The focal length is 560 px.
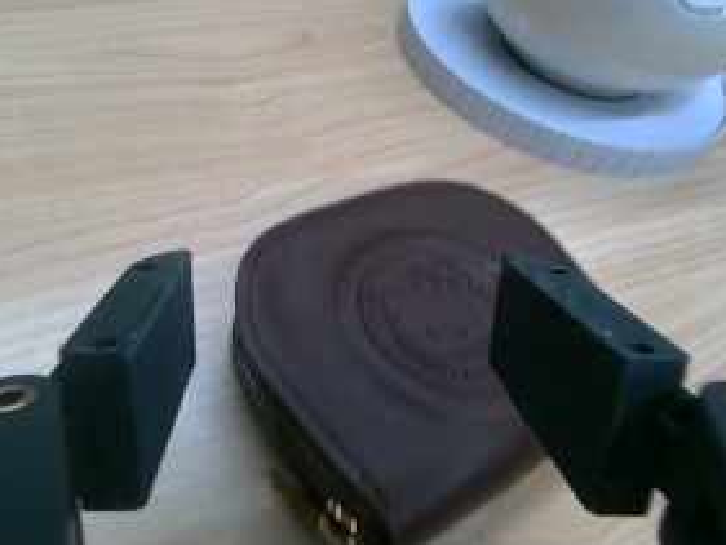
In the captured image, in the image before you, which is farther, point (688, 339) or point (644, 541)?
point (688, 339)

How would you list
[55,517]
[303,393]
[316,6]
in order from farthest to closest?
[316,6], [303,393], [55,517]

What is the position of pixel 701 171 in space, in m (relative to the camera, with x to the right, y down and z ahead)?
(0.155, -0.047, 0.280)

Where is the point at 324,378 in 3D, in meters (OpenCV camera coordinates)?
(-0.009, 0.024, 0.128)

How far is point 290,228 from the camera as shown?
0.499 ft

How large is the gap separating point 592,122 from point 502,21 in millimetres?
59

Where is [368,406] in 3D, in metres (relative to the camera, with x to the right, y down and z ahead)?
(0.001, 0.030, 0.127)

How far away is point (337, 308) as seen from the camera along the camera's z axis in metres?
0.141

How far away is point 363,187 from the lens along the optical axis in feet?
0.702

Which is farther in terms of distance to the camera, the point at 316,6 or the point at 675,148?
the point at 316,6

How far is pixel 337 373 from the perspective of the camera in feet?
0.426

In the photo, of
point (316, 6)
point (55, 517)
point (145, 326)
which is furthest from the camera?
point (316, 6)

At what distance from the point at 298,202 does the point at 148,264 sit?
0.375ft

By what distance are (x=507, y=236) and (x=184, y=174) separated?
0.365 ft

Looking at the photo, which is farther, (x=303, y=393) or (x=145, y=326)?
(x=303, y=393)

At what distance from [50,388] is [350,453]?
71 millimetres

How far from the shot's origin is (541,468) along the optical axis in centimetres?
16.4

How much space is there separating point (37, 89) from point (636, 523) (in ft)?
0.805

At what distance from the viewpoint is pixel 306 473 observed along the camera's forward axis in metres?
0.125

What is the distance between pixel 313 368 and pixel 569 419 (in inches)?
2.40

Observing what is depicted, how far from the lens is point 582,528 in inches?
6.20

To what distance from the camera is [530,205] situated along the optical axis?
232 mm

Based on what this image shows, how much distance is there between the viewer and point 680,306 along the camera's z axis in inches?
8.63
